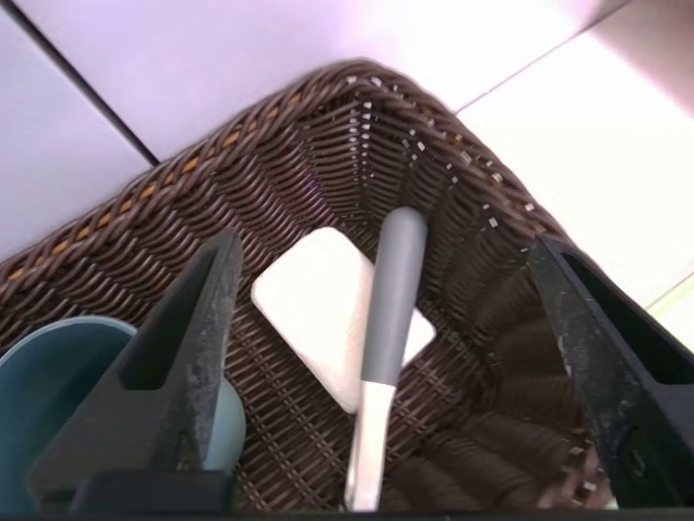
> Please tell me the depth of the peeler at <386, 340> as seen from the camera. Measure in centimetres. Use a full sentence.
Measured from the camera, the peeler at <386, 340> is 22.1 cm away.
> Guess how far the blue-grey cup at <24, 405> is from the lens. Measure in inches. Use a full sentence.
The distance from the camera to the blue-grey cup at <24, 405> is 6.9 in.
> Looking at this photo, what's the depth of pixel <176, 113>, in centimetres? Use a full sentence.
The range from the camera to pixel <176, 113> is 18.7 cm.
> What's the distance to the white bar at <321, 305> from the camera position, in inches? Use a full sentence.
The white bar at <321, 305> is at a depth of 9.4 in.
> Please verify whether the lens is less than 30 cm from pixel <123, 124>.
Yes.
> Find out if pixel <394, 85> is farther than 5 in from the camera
Yes.
